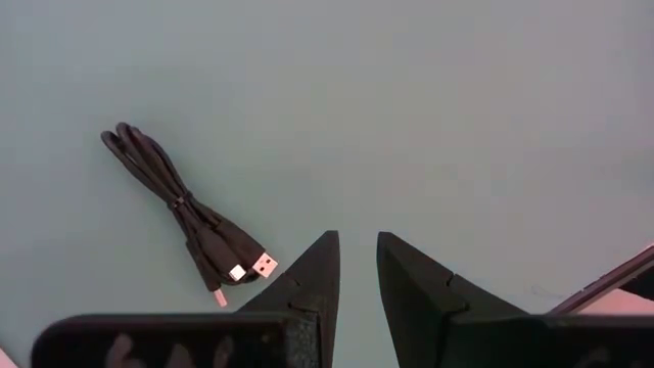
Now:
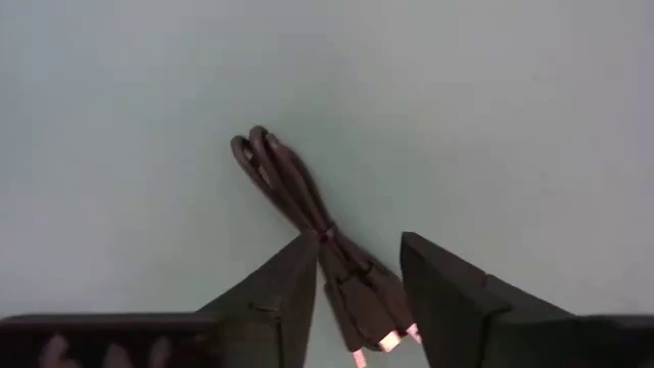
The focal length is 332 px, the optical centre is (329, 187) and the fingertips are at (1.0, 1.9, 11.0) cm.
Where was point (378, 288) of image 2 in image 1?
[227, 237]
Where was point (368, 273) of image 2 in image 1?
[217, 226]
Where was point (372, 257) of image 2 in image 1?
[220, 215]
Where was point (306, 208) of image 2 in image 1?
[165, 181]
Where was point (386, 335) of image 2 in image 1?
[234, 267]
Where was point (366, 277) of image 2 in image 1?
[216, 229]
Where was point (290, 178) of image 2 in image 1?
[152, 159]
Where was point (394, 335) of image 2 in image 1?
[241, 268]
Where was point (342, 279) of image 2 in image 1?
[197, 228]
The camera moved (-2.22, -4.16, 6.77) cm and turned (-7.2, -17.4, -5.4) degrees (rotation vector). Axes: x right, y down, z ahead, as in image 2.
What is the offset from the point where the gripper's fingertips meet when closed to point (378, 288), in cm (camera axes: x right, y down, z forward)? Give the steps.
Same point in image 1: (227, 237)
Lens distortion: small
With the camera's turn undone = (227, 237) rotated by (7.2, 17.4, 5.4) degrees = (329, 189)
Shift in y = 189 - 288 = -99 px
Pixels from centre = 189 - 187 = 2 px
Depth = (focal length * move down - pixels from centre * move ahead) / shift = (332 * (-4.16) - 2 * 6.77) / (-99) = (-1381.12 - 13.54) / (-99) = -1394.66 / (-99) = 14.1 cm
Right of the camera = (x - centre x) * depth / focal length = (378 - 329) * 14.1 / 332 = 2.1 cm
Down from the camera = (y - centre y) * depth / focal length = (288 - 187) * 14.1 / 332 = 4.3 cm
Offset = (right, down, depth) - fingertips = (2.1, 4.3, 14.1) - (1.0, 1.9, 11.0) = (1.1, 2.4, 3.1) cm
Is that point where the fingertips would close? no
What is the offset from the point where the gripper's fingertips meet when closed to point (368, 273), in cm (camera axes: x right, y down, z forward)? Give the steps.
Same point in image 1: (217, 226)
Lens distortion: small
With the camera's turn undone = (217, 226) rotated by (7.2, 17.4, 5.4) degrees = (321, 177)
Shift in y = 177 - 273 = -96 px
Pixels from centre = 177 - 187 = -10 px
Depth = (focal length * move down - pixels from centre * move ahead) / shift = (332 * (-4.16) - (-10) * 6.77) / (-96) = (-1381.12 - (-67.7)) / (-96) = -1313.42 / (-96) = 13.7 cm
Right of the camera = (x - centre x) * depth / focal length = (368 - 329) * 13.7 / 332 = 1.6 cm
Down from the camera = (y - centre y) * depth / focal length = (273 - 187) * 13.7 / 332 = 3.5 cm
Offset = (right, down, depth) - fingertips = (1.6, 3.5, 13.7) - (1.0, 1.9, 11.0) = (0.6, 1.6, 2.7) cm
Is that point where the fingertips would close? no
